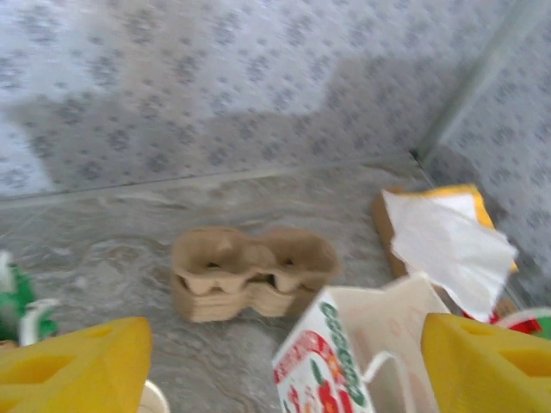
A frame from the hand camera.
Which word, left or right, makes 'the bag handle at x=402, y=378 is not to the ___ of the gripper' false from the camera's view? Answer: right
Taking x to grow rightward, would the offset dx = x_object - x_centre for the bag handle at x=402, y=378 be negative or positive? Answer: positive
